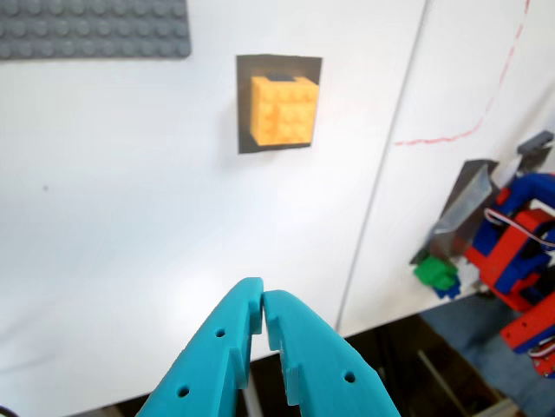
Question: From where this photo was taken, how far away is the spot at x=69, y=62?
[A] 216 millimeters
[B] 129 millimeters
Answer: [B] 129 millimeters

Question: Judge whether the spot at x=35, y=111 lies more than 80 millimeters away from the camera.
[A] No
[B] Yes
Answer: [B] Yes

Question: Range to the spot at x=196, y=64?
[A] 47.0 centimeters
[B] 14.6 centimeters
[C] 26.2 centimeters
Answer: [B] 14.6 centimeters

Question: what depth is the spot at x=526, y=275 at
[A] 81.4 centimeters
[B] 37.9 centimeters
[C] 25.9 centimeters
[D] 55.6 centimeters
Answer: [C] 25.9 centimeters

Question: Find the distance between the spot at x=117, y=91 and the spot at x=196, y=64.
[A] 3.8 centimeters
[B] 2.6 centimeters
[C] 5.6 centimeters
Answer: [A] 3.8 centimeters

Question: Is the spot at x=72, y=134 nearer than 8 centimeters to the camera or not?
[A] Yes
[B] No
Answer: [B] No

